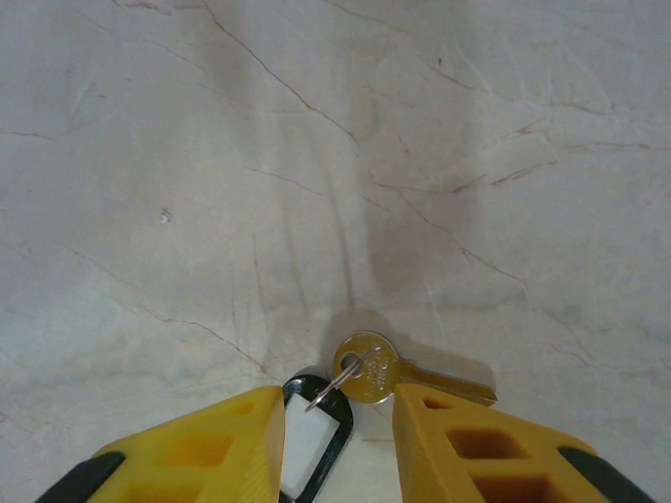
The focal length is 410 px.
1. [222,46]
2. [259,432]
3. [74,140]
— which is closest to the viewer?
[259,432]

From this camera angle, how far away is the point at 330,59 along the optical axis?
103 millimetres

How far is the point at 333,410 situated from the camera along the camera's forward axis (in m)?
0.11

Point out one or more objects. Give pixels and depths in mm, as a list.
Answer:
- key [369, 373]: 103 mm
- black tag [306, 438]: 112 mm

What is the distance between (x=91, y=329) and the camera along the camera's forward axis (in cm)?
13.8

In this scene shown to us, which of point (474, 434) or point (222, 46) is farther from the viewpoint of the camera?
point (222, 46)

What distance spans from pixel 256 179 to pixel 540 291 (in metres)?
0.08

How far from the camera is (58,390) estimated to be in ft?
0.48

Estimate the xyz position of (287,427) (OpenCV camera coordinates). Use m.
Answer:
(-0.012, 0.048, 0.114)

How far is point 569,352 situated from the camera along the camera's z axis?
89mm

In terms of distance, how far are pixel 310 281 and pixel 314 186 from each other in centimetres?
2.5

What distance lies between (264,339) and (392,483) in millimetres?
50

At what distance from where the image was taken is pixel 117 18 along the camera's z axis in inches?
4.95

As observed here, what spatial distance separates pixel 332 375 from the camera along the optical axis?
0.356 ft

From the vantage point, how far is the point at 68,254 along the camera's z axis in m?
0.14

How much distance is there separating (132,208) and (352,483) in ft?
0.34

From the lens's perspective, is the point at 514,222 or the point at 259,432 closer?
the point at 259,432

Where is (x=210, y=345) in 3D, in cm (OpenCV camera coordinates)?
(-3.6, 2.7, 12.2)
